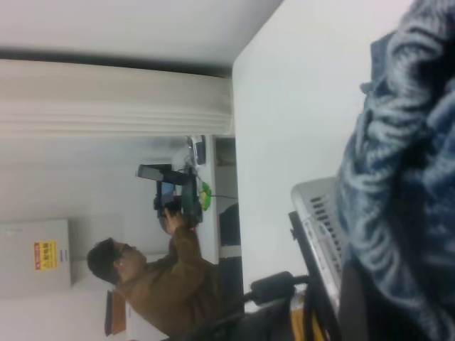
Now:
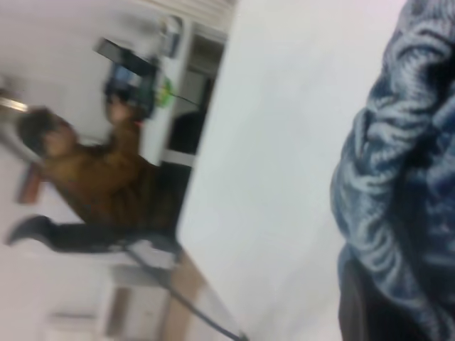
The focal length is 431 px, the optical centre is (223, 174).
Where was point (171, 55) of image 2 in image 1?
[201, 162]
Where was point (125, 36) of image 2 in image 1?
[160, 155]
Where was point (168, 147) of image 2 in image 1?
[221, 244]
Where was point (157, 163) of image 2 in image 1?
[216, 262]
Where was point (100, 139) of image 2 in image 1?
[162, 253]
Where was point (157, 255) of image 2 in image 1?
out of view
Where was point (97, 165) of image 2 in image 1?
[165, 278]
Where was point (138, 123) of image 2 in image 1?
[194, 229]
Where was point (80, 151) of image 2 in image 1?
[149, 269]
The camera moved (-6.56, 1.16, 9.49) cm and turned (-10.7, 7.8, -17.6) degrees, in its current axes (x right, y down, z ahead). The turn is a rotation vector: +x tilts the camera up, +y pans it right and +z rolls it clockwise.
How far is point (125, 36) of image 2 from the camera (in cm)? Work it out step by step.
In image 1: (160, 155)
Lens distortion: small
With the camera's turn undone = (160, 155) rotated by (10.7, -7.8, 17.6) degrees = (118, 43)
Parallax in x = 118 - 125 = -7 px, too small to triangulate
Depth ≈ 266.2 cm
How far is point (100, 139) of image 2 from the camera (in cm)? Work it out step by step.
In image 1: (162, 253)
Lens distortion: small
With the camera's turn undone = (162, 253) rotated by (10.7, -7.8, 17.6) degrees = (93, 142)
Parallax in x = 93 - 100 = -7 px, too small to triangulate
Depth ≈ 338.1 cm
